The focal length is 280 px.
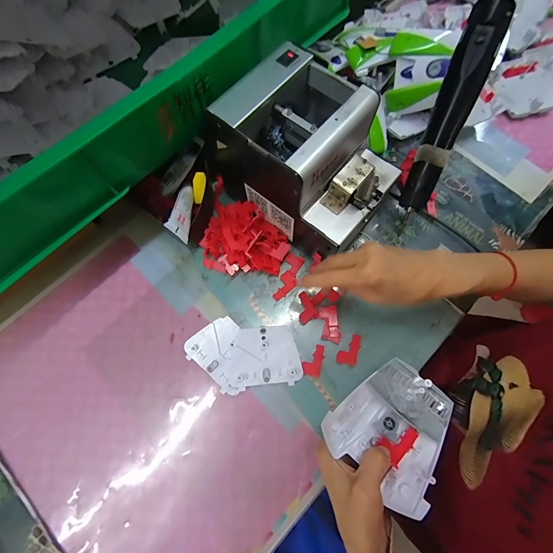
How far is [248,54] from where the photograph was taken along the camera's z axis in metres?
0.290

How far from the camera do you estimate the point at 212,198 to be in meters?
0.395

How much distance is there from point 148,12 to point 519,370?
56.5 cm

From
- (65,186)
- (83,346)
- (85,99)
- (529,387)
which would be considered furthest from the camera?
(83,346)

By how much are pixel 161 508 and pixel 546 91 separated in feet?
2.506

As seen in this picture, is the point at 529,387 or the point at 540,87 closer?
the point at 529,387

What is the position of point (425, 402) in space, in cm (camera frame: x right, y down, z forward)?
(14.2, 12.0, 26.5)

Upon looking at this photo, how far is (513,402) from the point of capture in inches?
9.14

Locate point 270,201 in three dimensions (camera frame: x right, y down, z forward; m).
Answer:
(-0.007, -0.087, 0.321)

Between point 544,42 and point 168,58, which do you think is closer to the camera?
point 168,58

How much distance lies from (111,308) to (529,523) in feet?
1.410

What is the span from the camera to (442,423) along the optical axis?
25.7cm

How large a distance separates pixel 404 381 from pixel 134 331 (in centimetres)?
31.7

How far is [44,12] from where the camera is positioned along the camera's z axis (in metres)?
0.310

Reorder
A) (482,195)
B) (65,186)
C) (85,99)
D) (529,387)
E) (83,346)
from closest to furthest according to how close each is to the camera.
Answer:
(529,387) → (65,186) → (85,99) → (83,346) → (482,195)

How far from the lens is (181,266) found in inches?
14.68

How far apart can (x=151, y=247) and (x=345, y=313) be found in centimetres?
27.6

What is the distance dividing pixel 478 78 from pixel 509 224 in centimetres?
20.4

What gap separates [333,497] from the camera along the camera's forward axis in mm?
245

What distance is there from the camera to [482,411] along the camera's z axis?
25.1 cm

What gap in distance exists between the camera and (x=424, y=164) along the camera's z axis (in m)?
0.327

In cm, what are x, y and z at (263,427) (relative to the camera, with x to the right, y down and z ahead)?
(-1.5, 17.3, 31.8)

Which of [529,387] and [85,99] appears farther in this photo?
[85,99]
